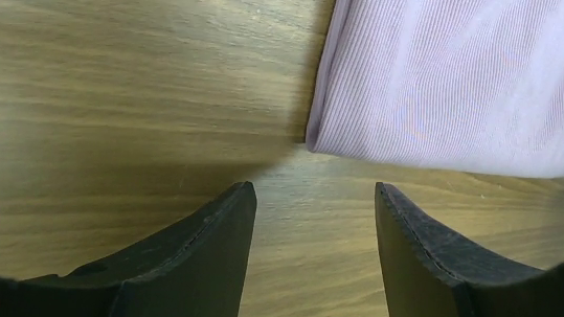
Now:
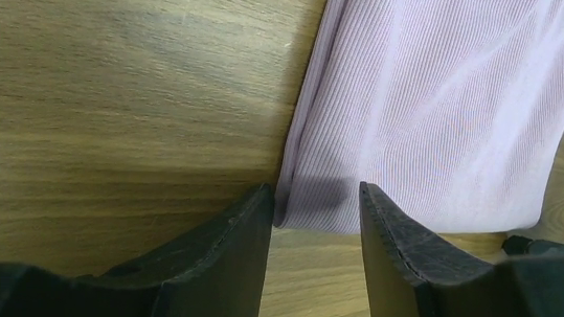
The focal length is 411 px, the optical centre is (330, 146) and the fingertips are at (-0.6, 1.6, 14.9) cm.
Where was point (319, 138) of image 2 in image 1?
[348, 64]
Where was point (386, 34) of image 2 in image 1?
out of view
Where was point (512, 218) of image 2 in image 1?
[554, 163]
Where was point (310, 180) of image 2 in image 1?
[340, 106]
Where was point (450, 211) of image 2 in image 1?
[485, 149]
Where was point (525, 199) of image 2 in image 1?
out of view
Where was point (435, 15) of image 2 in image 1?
out of view
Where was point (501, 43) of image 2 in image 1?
out of view
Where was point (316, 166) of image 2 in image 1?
[346, 91]
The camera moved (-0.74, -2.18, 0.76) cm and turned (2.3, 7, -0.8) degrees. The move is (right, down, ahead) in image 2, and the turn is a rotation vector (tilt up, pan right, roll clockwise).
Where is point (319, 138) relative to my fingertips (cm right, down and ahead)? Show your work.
In image 1: (348, 64)
Lens distortion: small
Without the rotation = (348, 64) rotated by (-2.3, -7, 0.8) degrees = (299, 81)
Shift in y = 81 - 138 = -57 px
Pixels from centre = 81 - 146 = -65 px
Depth = (focal length * move down - pixels from centre * move ahead) / shift = (411 * (-2.18) - (-65) * 0.76) / (-57) = (-895.98 - (-49.4)) / (-57) = -846.58 / (-57) = 14.9 cm
Right of the camera = (x - centre x) * depth / focal length = (319 - 330) * 14.9 / 411 = -0.4 cm
Down from the camera = (y - centre y) * depth / focal length = (138 - 146) * 14.9 / 411 = -0.3 cm
Offset = (right, down, depth) - fingertips = (-0.4, -0.3, 14.9) - (-0.6, 1.6, 14.9) = (0.2, -1.9, 0.0) cm
Would closing now pinch that exact spot? maybe
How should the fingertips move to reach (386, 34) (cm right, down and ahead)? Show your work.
In image 1: out of view, so can't triangulate
Depth by eye ~ 15.1 cm
Right of the camera = (x - centre x) * depth / focal length = (386 - 330) * 15.1 / 411 = 2.1 cm
Down from the camera = (y - centre y) * depth / focal length = (34 - 146) * 15.1 / 411 = -4.1 cm
Offset = (right, down, depth) - fingertips = (2.1, -4.1, 15.1) - (-0.6, 1.6, 14.9) = (2.7, -5.7, 0.2) cm
Would closing now pinch that exact spot? no
